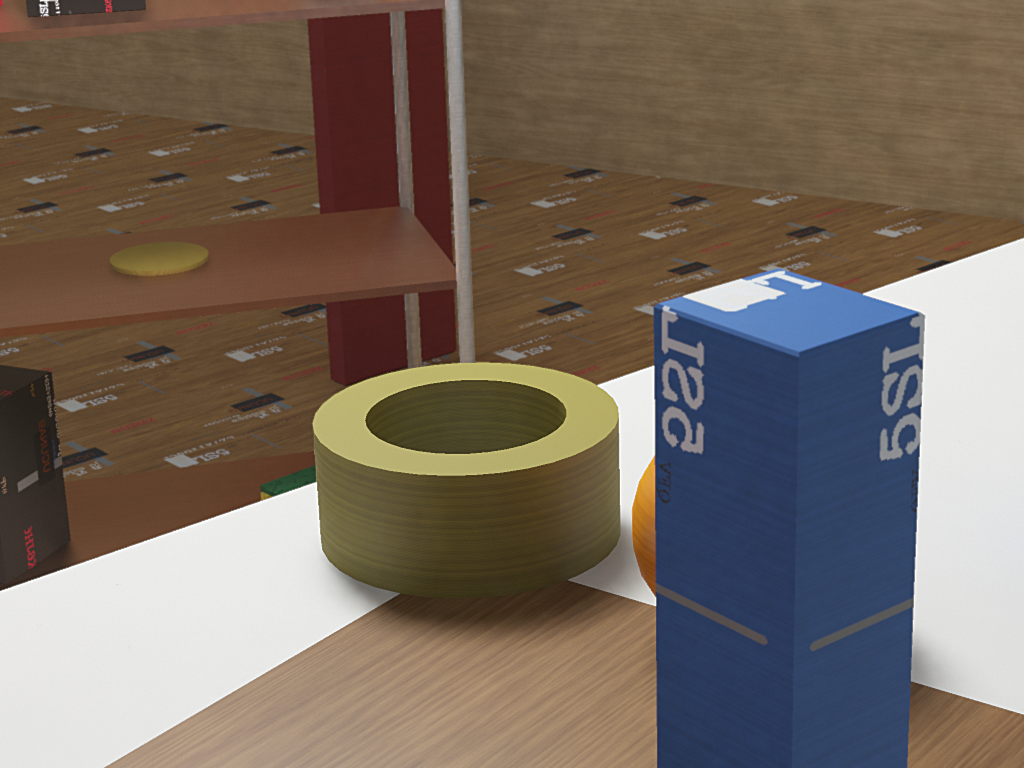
1. Please tell me the depth of point <492, 679> as seen from the camera. Report lengths in centimeters. Answer in JSON.
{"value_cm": 70.9}
2. how much farther is point <924, 617> compared to point <659, 474>
Report lengths in centimeters. Answer in JSON.
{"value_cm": 24.4}
3. Point <425, 340> vs point <873, 327>: is the first one farther from the camera? Answer in JSON.
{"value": true}
4. farther from camera: point <594, 238> or point <756, 511>? Answer in JSON.
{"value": "point <594, 238>"}
